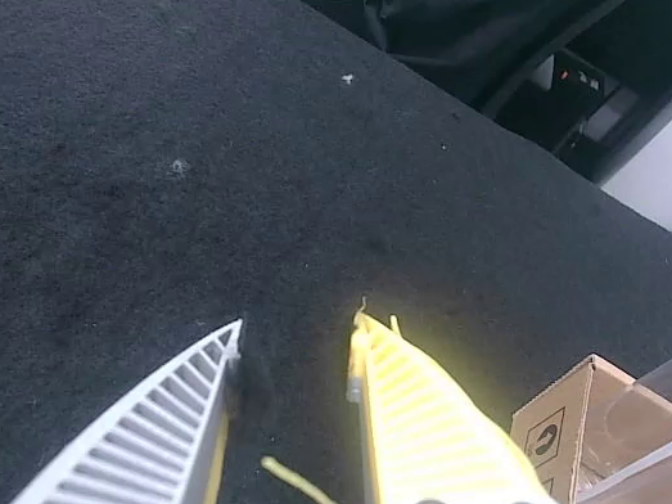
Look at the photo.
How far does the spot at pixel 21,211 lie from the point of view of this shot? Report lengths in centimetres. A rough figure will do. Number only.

27

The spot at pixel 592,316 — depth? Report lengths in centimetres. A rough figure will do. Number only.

38

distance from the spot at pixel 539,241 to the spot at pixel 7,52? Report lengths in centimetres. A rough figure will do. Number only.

36

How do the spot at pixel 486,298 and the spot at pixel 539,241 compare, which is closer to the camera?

spot at pixel 486,298

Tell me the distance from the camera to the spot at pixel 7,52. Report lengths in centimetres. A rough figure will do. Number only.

34

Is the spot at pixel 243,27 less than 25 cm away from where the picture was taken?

no

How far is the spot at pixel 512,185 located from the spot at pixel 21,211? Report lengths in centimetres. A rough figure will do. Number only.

33

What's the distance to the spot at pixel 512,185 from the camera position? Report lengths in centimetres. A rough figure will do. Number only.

45

